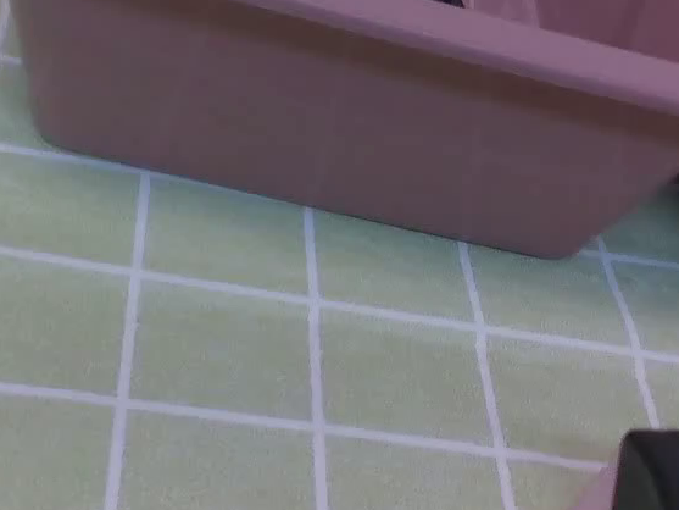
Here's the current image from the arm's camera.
Q: Estimate how far from the lens the point at [28, 156] is.
A: 30.2 cm from the camera.
Q: The point at [617, 171] is how far from the camera?
A: I'd estimate 29.5 cm.
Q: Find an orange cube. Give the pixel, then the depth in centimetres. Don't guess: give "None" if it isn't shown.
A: None
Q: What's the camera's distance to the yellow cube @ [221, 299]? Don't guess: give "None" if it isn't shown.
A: None
